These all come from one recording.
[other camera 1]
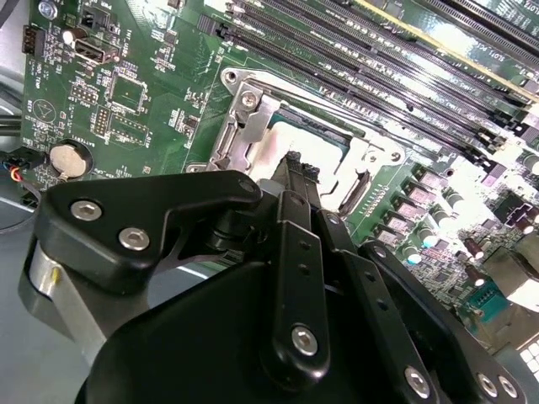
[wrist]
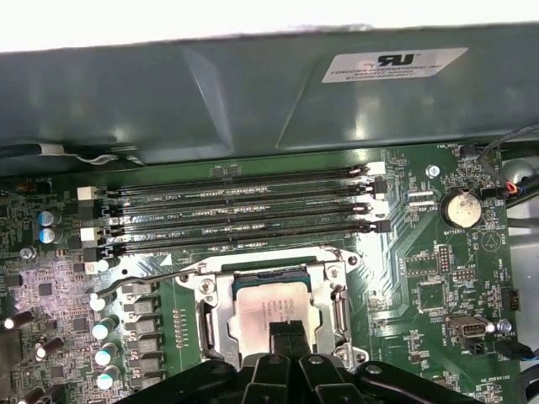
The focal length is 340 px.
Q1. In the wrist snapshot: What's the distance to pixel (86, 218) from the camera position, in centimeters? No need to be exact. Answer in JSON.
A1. {"estimate_cm": 16}

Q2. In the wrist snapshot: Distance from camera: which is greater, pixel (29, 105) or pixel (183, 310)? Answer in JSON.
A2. {"estimate": "pixel (183, 310)"}

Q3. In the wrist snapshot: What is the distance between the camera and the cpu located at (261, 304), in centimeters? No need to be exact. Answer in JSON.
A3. {"estimate_cm": 18}

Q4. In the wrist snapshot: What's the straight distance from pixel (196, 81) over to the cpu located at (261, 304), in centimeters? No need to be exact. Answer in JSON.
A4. {"estimate_cm": 13}

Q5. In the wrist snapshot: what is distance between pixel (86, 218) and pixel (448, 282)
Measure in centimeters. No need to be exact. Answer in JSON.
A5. {"estimate_cm": 20}

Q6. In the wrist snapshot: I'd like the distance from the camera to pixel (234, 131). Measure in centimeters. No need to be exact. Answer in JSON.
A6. {"estimate_cm": 13}

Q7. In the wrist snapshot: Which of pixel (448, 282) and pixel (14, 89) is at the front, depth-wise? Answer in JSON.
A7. {"estimate": "pixel (14, 89)"}

